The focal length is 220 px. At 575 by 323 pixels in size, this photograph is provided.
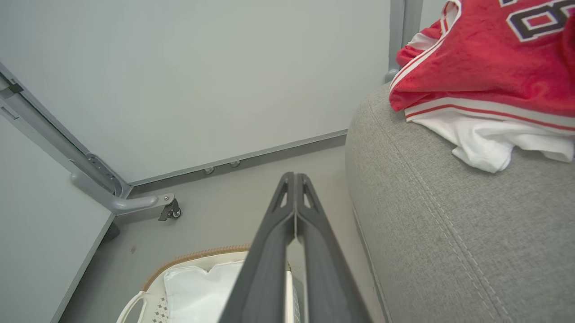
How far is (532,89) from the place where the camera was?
0.542 feet

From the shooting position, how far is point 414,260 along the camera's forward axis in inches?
7.98

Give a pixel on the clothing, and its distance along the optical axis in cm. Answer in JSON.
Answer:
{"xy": [485, 67], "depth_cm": 17.8}

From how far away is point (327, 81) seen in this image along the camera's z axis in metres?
0.605

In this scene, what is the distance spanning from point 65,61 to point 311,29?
24.13 inches

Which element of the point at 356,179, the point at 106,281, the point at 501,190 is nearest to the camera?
the point at 501,190

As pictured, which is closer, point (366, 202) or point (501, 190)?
point (501, 190)

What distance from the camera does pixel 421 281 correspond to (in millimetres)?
192

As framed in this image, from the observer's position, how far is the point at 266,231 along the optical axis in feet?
0.237

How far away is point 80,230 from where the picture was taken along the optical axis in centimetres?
58.5

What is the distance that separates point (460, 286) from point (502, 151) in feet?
0.375

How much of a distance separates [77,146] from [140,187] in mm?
290

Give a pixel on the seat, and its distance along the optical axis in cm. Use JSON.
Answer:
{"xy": [448, 216], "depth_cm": 18.6}

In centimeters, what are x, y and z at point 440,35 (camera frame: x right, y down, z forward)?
(20.7, -17.0, 28.9)

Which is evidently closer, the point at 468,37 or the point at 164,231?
the point at 468,37

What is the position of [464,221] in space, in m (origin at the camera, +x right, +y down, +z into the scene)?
(0.145, 0.050, 0.175)

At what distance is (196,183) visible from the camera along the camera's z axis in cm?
82.9

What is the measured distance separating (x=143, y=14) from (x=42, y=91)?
380 millimetres

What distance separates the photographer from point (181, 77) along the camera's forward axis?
1.873 feet
